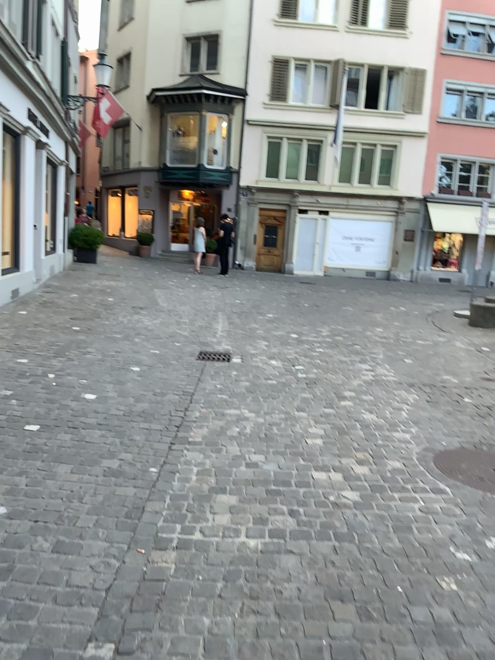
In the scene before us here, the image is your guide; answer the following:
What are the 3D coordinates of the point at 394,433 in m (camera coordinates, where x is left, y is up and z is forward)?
(-1.04, -0.78, 3.88)

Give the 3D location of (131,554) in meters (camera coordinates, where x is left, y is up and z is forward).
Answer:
(0.47, -0.95, 2.26)

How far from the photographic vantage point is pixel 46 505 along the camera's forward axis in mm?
2590

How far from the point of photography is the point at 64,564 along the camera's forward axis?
2162 mm

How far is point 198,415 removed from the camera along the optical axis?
13.3 ft

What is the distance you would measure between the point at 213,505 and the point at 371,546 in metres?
0.78

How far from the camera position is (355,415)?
4223 millimetres

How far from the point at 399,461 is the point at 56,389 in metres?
2.59

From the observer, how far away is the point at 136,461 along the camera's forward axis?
3152 mm

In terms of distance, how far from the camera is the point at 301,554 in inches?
92.5

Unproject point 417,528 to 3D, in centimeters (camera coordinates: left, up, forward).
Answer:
(-81, -98, 262)

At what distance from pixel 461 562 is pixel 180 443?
1.77 meters

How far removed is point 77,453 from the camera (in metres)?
3.18

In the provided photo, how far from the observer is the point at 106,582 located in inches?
81.8

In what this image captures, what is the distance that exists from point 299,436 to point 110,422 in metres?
1.28

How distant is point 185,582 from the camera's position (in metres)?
2.11

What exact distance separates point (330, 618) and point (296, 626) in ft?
0.43
